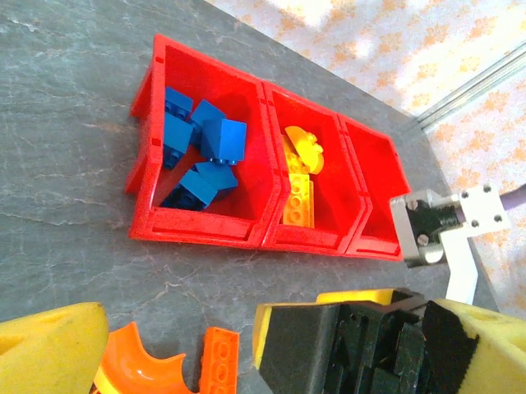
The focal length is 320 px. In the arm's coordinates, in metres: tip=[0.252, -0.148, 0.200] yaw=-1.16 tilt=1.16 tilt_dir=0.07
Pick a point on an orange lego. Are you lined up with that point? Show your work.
Orange lego: at (128, 371)
Where the gripper would land if lowered vertically: (112, 368)
Error right in the image ≈ 0.012 m
Error up in the image ≈ -0.001 m
Image right, in the arm's axes = (cos(yaw), sin(yaw)) = (cos(-1.16), sin(-1.16)) = (0.399, -0.917)
Image up, in the arm's axes = (-sin(yaw), cos(yaw)) = (0.917, 0.399)
Move = error right × image right + error up × image up = 0.012 × (0.399, -0.917) + (-0.001) × (0.917, 0.399) = (0.004, -0.011) m
Goal = tip + move = (0.252, -0.148) + (0.004, -0.011) = (0.256, -0.159) m
Length of the move = √(0.004² + (-0.011)²) = 0.012 m
Lined up (within 0.02 m)? 0.012 < 0.02, so yes
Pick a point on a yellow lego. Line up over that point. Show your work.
Yellow lego: at (309, 151)
Where the gripper would land if lowered vertically: (112, 368)
Error right in the image ≈ 0.159 m
Error up in the image ≈ 0.236 m
Image right, in the arm's axes = (cos(yaw), sin(yaw)) = (cos(-1.16), sin(-1.16)) = (0.399, -0.917)
Image up, in the arm's axes = (-sin(yaw), cos(yaw)) = (0.917, 0.399)
Move = error right × image right + error up × image up = 0.159 × (0.399, -0.917) + 0.236 × (0.917, 0.399) = (0.280, -0.052) m
Goal = tip + move = (0.252, -0.148) + (0.280, -0.052) = (0.532, -0.200) m
Length of the move = √(0.280² + (-0.052)²) = 0.285 m
Lined up to begin with (within 0.02 m)? 0.285 ≥ 0.02, so no
